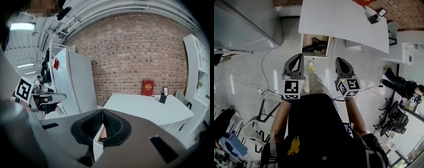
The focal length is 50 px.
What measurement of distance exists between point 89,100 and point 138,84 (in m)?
0.913

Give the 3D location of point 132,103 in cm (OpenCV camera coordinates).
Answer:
(38.7, 23.5, 57.8)

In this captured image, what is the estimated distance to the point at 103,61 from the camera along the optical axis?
2.868 feet

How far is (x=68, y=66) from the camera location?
0.477 meters

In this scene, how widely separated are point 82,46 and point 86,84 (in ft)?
3.101

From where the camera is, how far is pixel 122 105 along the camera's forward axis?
57.6cm

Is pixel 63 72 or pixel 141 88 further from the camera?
pixel 141 88

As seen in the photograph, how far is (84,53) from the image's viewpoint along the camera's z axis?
98.0 cm

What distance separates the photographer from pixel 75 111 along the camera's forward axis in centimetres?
61.3

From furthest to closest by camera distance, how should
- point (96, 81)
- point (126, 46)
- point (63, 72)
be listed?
1. point (96, 81)
2. point (126, 46)
3. point (63, 72)

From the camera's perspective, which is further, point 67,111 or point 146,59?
point 67,111

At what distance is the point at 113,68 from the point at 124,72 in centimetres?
20.1

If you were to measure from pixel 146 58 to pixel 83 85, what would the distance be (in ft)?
3.592

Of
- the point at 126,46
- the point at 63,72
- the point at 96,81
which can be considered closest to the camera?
the point at 63,72

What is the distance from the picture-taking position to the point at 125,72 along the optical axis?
2.551 ft

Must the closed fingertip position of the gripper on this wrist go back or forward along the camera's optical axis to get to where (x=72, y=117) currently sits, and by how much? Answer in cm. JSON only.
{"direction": "back", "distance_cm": 4.1}

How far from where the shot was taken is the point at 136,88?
0.775 meters

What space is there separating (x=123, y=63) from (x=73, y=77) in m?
0.782

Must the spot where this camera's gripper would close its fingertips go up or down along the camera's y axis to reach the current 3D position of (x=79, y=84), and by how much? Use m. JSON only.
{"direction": "up", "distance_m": 0.067}

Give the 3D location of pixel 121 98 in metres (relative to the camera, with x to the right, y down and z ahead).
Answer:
(0.290, 0.201, 0.754)

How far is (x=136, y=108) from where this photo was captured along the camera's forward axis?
1.593 ft

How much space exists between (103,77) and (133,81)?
0.555 meters

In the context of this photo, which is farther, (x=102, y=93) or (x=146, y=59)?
(x=102, y=93)

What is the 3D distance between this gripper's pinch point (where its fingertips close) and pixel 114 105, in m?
0.566

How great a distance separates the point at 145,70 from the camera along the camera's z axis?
64.1cm

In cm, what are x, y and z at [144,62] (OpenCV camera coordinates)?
(64.9, -36.8, 61.4)

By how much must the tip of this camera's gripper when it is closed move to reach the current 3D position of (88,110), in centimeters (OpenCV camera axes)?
(-27.3, 40.1, 72.8)
